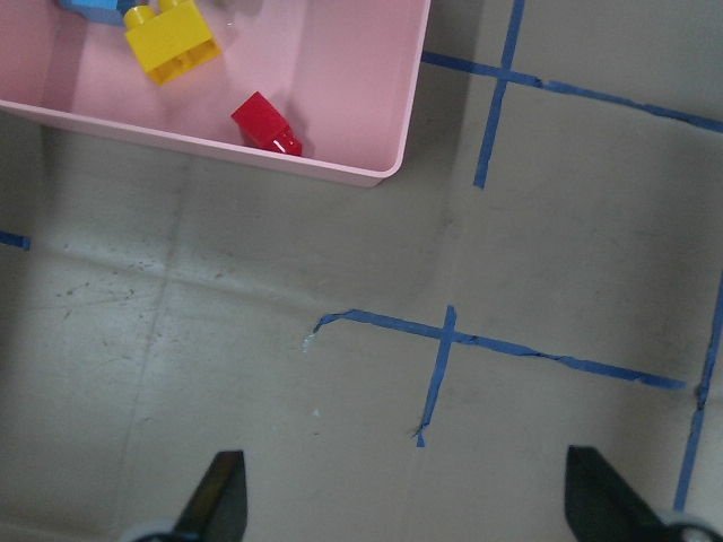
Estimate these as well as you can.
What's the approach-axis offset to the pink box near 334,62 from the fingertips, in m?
0.328 m
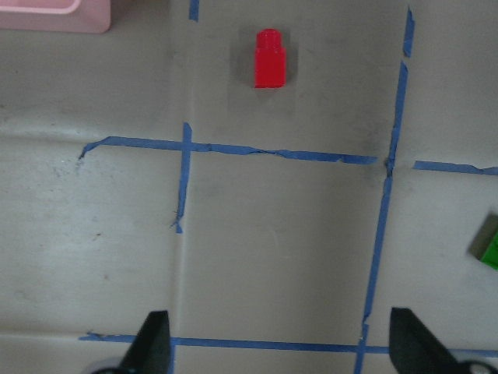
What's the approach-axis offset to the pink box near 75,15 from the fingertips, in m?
0.160 m
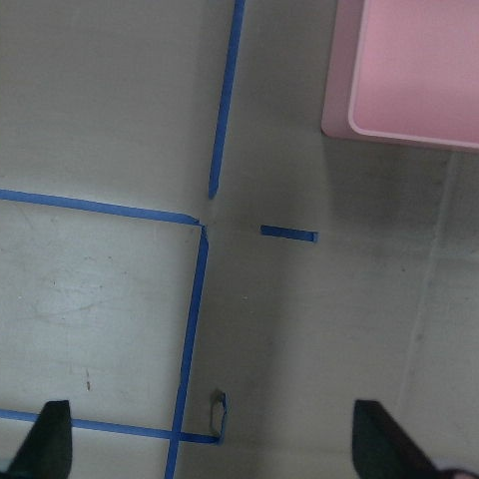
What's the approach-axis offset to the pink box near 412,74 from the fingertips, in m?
0.327 m
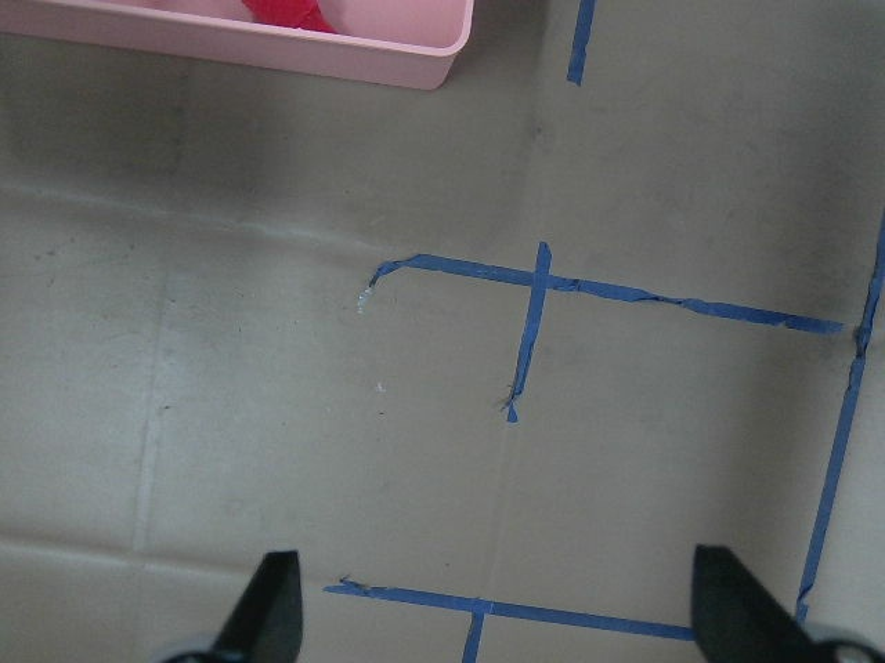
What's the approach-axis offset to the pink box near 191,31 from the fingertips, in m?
0.214 m
